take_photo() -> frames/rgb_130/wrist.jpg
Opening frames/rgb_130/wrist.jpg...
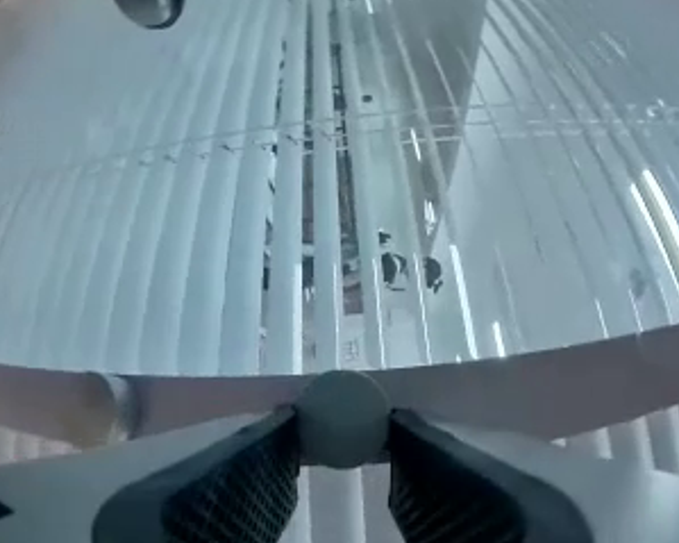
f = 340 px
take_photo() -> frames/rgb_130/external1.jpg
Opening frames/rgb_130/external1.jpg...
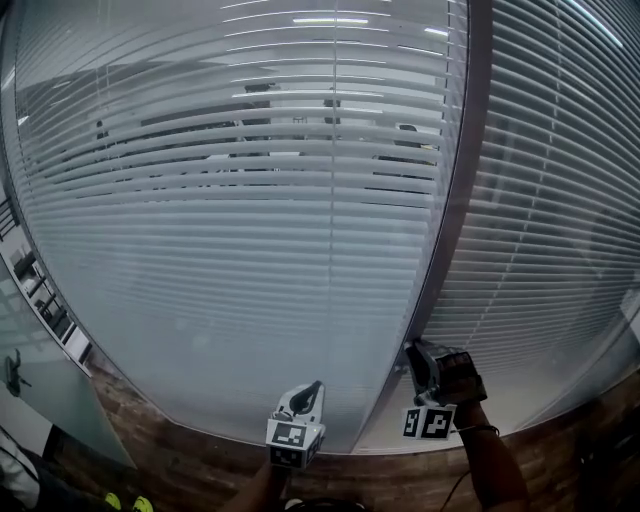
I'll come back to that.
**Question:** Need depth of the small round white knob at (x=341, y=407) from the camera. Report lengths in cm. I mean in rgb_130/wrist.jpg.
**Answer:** Roughly 11.0 cm.

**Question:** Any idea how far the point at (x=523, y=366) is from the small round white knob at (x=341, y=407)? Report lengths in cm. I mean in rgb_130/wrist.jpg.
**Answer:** Roughly 6.7 cm.

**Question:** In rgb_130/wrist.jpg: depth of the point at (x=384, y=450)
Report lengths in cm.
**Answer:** Roughly 11.0 cm.

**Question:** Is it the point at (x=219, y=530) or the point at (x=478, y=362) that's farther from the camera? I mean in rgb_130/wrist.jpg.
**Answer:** The point at (x=478, y=362).

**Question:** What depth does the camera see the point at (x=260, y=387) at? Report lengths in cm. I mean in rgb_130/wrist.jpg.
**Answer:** Roughly 12.0 cm.

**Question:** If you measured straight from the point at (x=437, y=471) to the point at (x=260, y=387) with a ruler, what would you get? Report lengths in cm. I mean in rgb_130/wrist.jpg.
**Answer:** Roughly 6.6 cm.

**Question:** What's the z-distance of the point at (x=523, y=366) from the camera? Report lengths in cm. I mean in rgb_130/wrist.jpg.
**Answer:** Roughly 11.6 cm.

